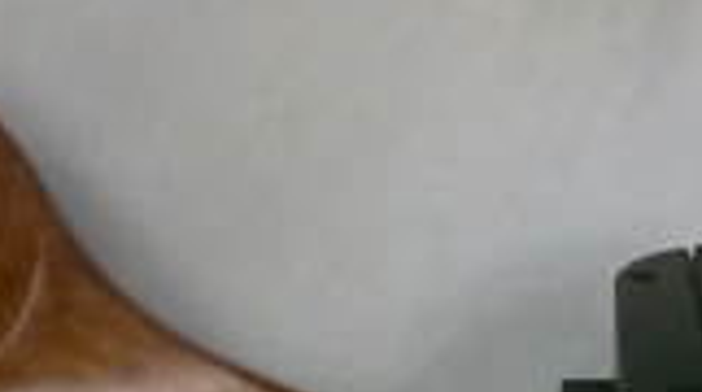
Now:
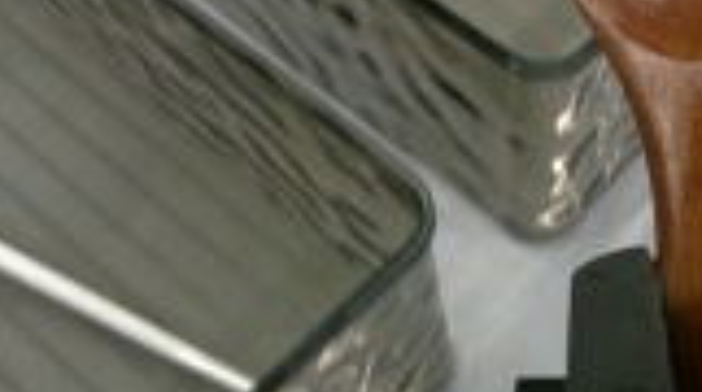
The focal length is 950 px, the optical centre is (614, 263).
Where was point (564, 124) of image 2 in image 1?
out of view
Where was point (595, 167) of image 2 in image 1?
out of view
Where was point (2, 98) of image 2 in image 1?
out of view
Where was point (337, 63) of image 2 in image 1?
out of view
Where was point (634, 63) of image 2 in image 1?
moved
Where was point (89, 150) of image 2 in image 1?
out of view
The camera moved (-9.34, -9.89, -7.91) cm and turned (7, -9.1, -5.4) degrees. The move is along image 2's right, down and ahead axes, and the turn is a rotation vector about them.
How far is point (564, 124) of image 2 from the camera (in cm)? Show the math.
Same point in image 1: out of view, so can't triangulate
Estimated depth ≈ 18.8 cm
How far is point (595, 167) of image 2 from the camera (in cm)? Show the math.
Same point in image 1: out of view, so can't triangulate
Estimated depth ≈ 22.4 cm
